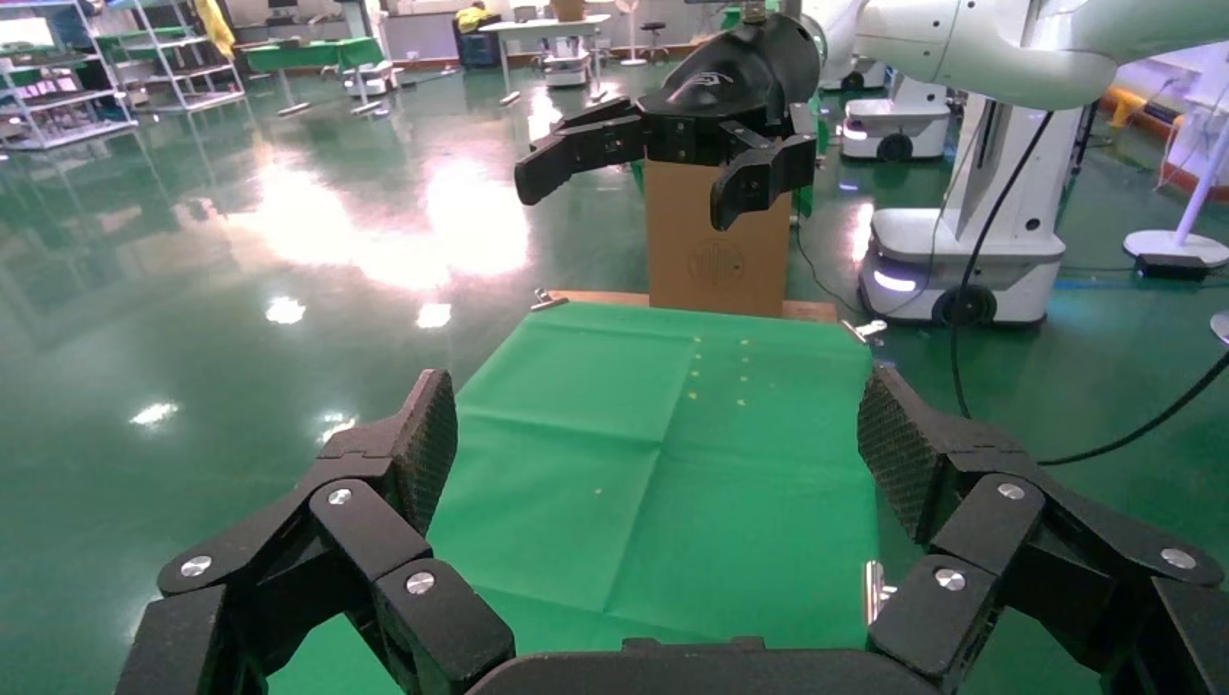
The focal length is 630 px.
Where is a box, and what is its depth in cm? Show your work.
Pixel: (719, 271)
Opposite edges: (646, 233), (788, 245)
Span in pixels = sqrt((788 - 646)^2 + (245 - 233)^2) = 143 px
Real span ≈ 45.3 cm
Distance from the camera = focal length * real span / span in pixels = 630 * 45.3 / 143 = 199.6 cm
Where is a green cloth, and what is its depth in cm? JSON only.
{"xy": [654, 513], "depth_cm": 76.8}
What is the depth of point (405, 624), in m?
0.08
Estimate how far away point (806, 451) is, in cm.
85.9
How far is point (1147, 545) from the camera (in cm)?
9.4
